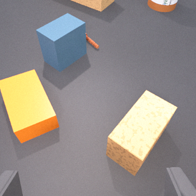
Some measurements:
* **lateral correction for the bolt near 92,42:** left
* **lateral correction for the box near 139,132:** right
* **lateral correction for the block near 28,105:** left
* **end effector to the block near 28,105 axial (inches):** 5
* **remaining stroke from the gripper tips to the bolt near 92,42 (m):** 0.26
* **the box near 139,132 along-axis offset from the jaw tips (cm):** 9
